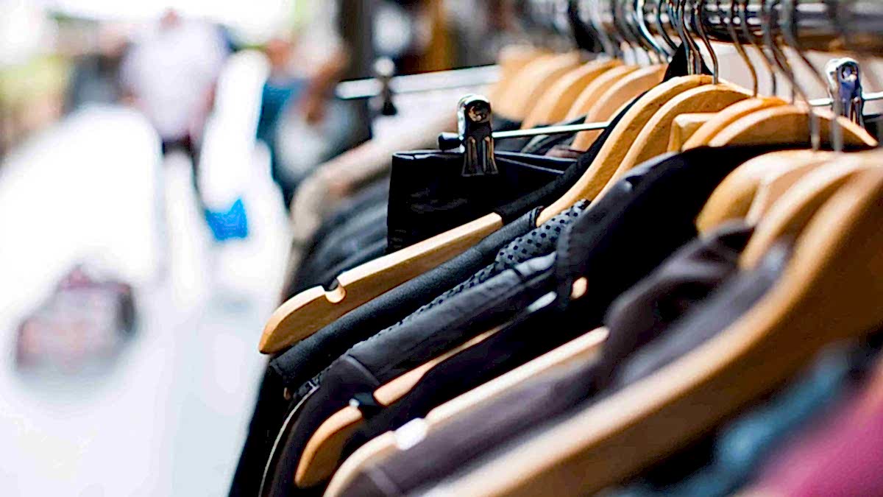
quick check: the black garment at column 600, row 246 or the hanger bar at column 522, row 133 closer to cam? The black garment.
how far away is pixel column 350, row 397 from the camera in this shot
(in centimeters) 68.6 centimeters.
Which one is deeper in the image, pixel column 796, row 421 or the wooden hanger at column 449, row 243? The wooden hanger at column 449, row 243.
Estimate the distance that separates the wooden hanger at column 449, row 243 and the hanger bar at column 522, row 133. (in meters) 0.090 meters.
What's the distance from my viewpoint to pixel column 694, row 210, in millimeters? 669 millimeters.
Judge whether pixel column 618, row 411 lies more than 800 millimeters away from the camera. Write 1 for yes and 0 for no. 0
